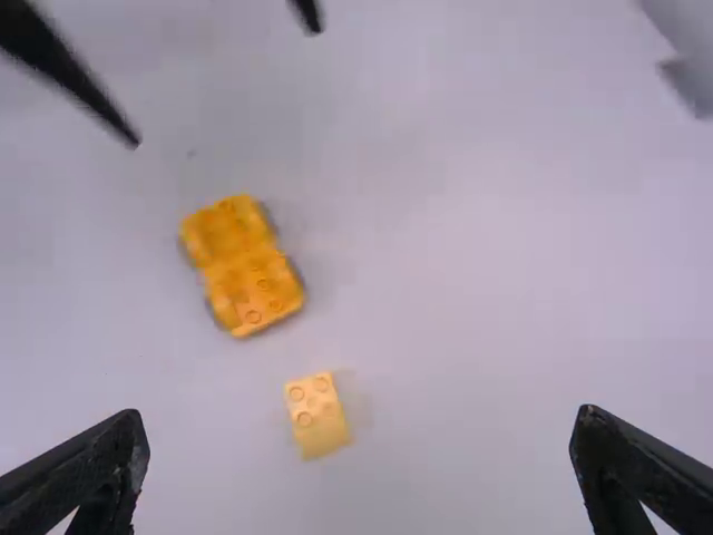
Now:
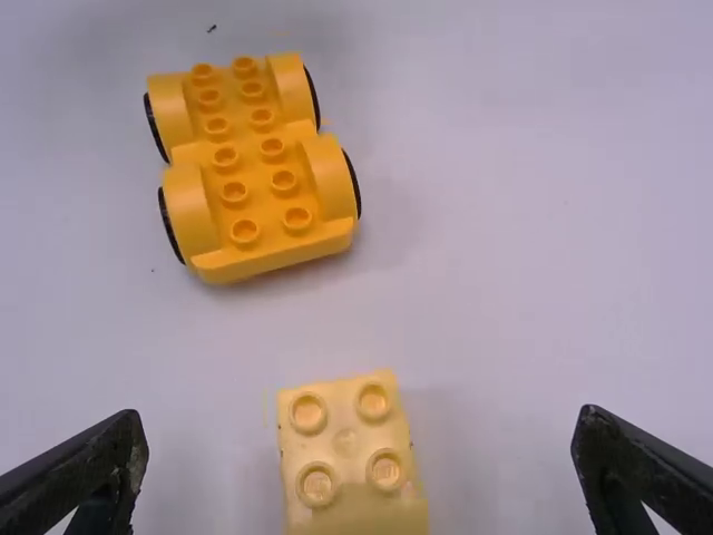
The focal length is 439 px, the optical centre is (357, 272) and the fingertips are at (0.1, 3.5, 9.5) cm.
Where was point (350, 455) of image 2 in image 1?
[314, 406]
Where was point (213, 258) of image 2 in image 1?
[240, 329]
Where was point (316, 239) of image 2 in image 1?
[286, 311]
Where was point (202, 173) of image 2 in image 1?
[223, 285]
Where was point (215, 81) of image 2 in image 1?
[212, 221]
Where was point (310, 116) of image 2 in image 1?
[267, 237]
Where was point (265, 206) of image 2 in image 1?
[258, 300]
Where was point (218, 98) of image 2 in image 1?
[218, 232]
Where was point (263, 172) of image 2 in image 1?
[252, 277]
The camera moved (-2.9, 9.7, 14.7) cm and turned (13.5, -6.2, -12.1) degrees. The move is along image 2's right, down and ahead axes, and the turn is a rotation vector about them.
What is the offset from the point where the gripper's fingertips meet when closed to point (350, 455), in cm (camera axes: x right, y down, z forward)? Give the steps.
In image 1: (314, 406)
Lens distortion: small
Without the rotation = (314, 406) rotated by (-13.5, 6.2, 12.1) degrees = (318, 519)
Disparity in y = 519 − 455 = 64 px
Pixels from centre = 519 − 272 = 247 px
Depth = (focal length × move down − pixels from centre × move ahead) / disparity = (439 × 9.7 − 247 × 14.7) / 64 = (4258.3 − 3630.9) / 64 = 627.4 / 64 = 9.8 cm
Right of the camera = (x − centre x) × depth / focal length = (350 − 357) × 9.8 / 439 = -0.2 cm
Down from the camera = (y − centre y) × depth / focal length = (455 − 272) × 9.8 / 439 = 4.1 cm
From the fingertips = (right, down, depth) − fingertips = (-0.2, 4.1, 9.8) − (0.1, 3.5, 9.5) = (-0.3, 0.6, 0.3) cm
Between the fingers? yes
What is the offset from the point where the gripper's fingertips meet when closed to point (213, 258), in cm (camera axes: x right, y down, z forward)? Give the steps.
In image 1: (240, 329)
Lens distortion: small
Without the rotation = (240, 329) rotated by (-13.5, 6.2, 12.1) degrees = (264, 414)
Disparity in y = 414 − 258 = 156 px
Pixels from centre = 414 − 272 = 142 px
Depth = (focal length × move down − pixels from centre × move ahead) / disparity = (439 × 9.7 − 142 × 14.7) / 156 = (4258.3 − 2087.4) / 156 = 2170.9 / 156 = 13.9 cm
Right of the camera = (x − centre x) × depth / focal length = (213 − 357) × 13.9 / 439 = -4.6 cm
Down from the camera = (y − centre y) × depth / focal length = (258 − 272) × 13.9 / 439 = -0.4 cm
From the fingertips = (right, down, depth) − fingertips = (-4.6, -0.4, 13.9) − (0.1, 3.5, 9.5) = (-4.7, -3.9, 4.4) cm
Between the fingers? no
